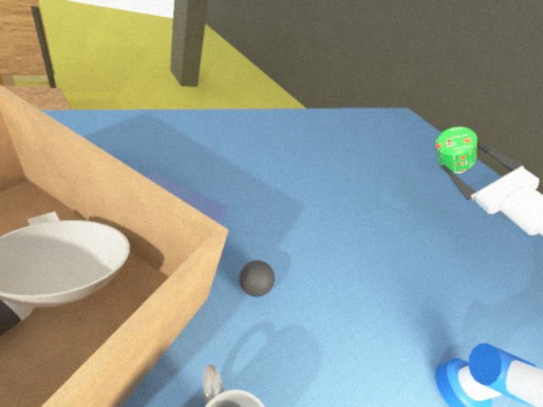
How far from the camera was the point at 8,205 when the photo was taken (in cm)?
44.6

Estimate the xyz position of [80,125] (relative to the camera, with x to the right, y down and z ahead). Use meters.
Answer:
(-0.417, -0.171, 0.623)

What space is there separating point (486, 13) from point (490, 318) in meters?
2.251

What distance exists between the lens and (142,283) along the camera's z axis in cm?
42.3

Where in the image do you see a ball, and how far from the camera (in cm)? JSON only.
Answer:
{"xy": [256, 278], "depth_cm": 42.9}

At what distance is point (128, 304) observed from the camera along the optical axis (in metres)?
0.397

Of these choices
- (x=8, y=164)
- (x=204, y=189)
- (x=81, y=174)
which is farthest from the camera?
(x=204, y=189)

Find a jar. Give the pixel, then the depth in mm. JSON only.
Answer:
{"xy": [456, 149], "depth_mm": 690}

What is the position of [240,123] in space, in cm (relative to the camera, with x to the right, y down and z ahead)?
(-9.0, -23.2, 82.8)

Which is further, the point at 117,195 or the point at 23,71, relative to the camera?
the point at 23,71

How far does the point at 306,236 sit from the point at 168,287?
0.372m

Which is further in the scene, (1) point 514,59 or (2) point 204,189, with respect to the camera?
(1) point 514,59

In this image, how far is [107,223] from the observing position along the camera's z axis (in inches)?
17.11

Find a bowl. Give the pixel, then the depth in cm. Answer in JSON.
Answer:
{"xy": [58, 262], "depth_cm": 37.6}

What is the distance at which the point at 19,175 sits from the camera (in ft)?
1.539

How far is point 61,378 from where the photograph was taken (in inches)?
12.71

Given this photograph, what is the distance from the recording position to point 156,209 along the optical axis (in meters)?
0.352

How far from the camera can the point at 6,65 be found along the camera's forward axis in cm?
129.7

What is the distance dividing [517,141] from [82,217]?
2.555 m

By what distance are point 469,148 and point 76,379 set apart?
81.4 cm
